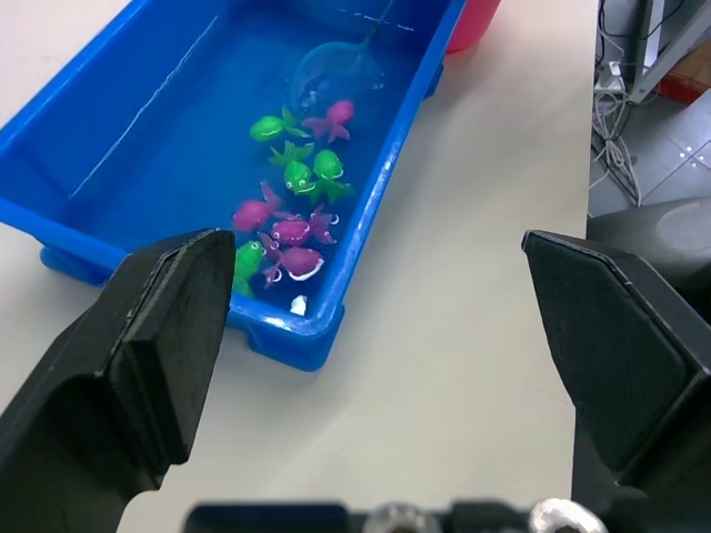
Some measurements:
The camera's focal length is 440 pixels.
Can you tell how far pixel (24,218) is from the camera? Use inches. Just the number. 8
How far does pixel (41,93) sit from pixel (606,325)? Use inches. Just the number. 10
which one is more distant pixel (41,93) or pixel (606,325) pixel (41,93)
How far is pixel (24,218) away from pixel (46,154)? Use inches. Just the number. 2
